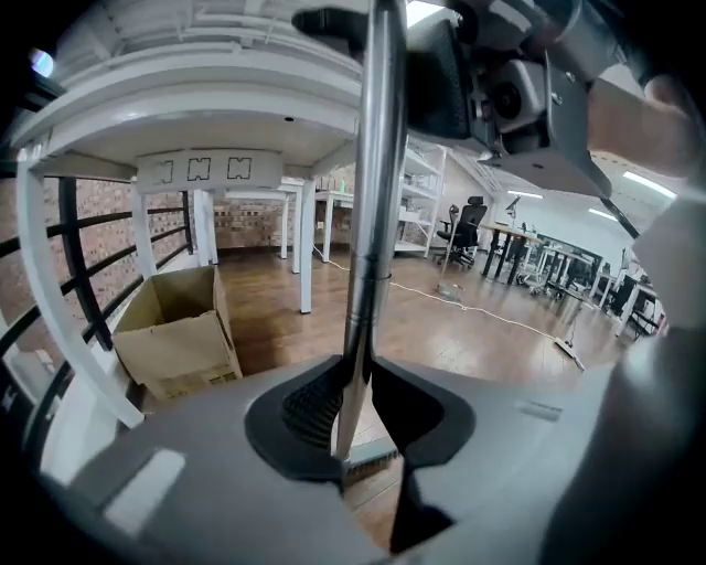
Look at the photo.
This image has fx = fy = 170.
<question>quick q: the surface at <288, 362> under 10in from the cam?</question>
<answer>Nope.</answer>
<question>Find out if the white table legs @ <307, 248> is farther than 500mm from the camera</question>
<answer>Yep.</answer>
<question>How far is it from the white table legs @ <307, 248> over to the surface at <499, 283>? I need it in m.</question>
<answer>2.611m.</answer>
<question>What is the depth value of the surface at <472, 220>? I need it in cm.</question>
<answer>228.9cm.</answer>
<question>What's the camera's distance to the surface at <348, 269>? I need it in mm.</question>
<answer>1707mm.</answer>
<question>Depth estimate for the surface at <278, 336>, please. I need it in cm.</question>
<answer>73.4cm.</answer>
